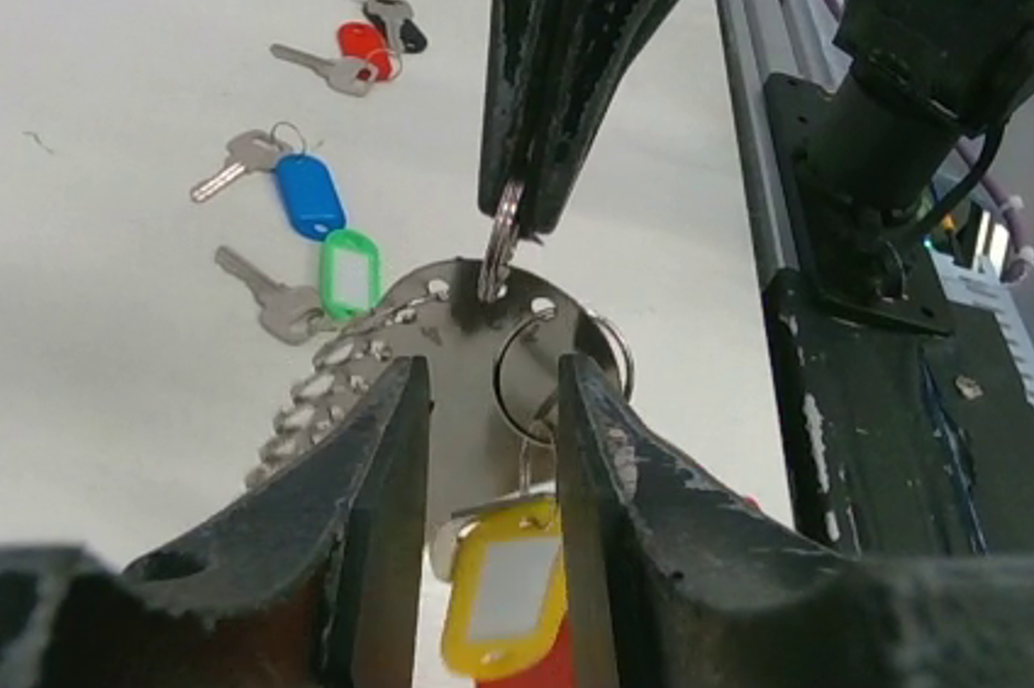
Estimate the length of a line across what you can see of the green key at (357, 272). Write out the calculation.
True span ≈ 2.4 cm
Endpoints: (319, 277), (382, 269)
Span in pixels = sqrt((382 - 319)^2 + (277 - 269)^2) = 64 px
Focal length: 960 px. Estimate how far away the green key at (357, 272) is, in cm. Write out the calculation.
Distance from the camera = focal length * true span / span in pixels = 960 * 2.4 / 64 = 36.0 cm
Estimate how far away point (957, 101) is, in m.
0.406
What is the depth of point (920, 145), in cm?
44.5
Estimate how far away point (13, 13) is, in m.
0.425
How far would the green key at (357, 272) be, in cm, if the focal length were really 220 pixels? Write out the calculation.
Distance from the camera = focal length * true span / span in pixels = 220 * 2.4 / 64 = 8.2 cm
